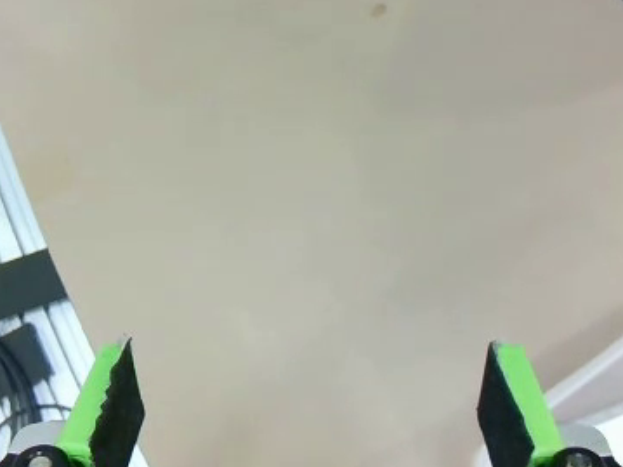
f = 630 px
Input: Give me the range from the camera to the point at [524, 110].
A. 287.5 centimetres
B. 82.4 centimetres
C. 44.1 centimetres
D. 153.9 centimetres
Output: C. 44.1 centimetres
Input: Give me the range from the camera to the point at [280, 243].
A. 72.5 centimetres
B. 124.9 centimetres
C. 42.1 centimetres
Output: C. 42.1 centimetres
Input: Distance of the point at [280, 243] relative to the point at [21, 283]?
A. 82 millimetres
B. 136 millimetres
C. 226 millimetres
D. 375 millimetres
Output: C. 226 millimetres
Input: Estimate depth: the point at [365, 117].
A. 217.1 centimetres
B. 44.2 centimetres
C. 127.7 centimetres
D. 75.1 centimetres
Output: B. 44.2 centimetres
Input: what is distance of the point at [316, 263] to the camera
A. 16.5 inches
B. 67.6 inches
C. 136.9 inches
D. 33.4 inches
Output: A. 16.5 inches
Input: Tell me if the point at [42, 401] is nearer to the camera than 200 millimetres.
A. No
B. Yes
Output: A. No
